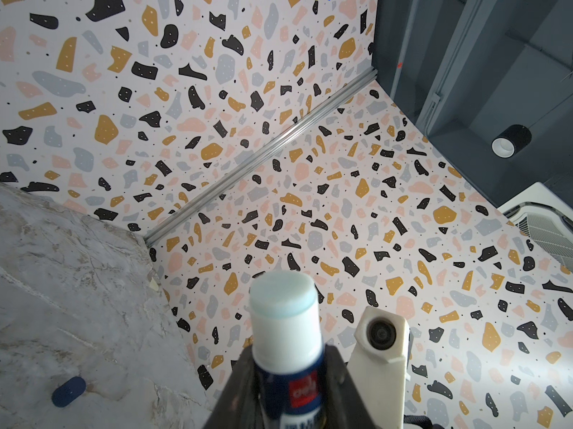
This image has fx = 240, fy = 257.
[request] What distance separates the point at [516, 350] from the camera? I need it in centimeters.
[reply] It's roughly 56.0 cm from the lens.
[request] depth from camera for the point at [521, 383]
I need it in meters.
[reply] Depth: 0.536 m.
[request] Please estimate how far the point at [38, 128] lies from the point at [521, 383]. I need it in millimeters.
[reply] It's about 1139 mm.
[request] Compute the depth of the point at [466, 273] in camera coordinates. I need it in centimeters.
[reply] Its depth is about 64.4 cm.
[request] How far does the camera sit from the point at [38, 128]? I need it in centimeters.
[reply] It's 45.9 cm away.
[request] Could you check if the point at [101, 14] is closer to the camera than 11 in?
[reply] nope
